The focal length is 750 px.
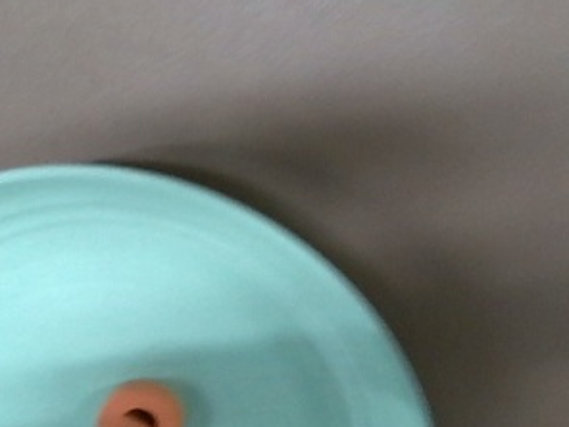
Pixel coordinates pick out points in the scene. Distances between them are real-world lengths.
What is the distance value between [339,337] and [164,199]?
0.061 m

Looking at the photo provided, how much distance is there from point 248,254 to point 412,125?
0.058 m

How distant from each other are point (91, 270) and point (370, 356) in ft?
0.274

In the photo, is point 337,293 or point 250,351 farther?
point 250,351

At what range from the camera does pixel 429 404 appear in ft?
0.750

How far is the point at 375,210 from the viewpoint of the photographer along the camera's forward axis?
0.710ft

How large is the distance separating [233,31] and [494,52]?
0.072 m

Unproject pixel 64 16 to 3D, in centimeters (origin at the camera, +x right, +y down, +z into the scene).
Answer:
(-6.2, -5.6, 20.6)

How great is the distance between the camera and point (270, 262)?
20.3cm

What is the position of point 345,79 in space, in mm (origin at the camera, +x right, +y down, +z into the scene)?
(17, -37, 209)

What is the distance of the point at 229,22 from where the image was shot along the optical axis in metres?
0.206

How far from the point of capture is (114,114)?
212 mm

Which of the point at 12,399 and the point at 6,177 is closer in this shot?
the point at 6,177

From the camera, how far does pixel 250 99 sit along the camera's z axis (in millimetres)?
210

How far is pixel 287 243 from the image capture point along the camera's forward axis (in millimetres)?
193

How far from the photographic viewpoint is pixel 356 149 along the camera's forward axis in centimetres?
21.3

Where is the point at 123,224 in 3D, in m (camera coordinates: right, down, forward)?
(-0.046, 0.003, 0.209)

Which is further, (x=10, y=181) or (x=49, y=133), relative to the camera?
(x=49, y=133)

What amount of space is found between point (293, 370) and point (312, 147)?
0.215ft

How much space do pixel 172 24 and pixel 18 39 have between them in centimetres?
4.5

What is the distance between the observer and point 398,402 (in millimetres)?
205
